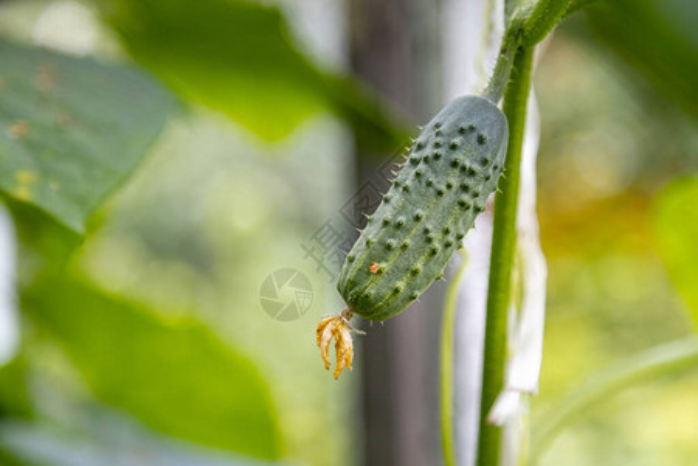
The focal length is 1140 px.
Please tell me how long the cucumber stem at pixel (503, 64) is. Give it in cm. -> about 2.3 cm
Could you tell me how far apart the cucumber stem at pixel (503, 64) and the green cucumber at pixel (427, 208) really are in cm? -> about 4.6 cm
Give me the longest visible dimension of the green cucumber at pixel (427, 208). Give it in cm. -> about 6.7 cm
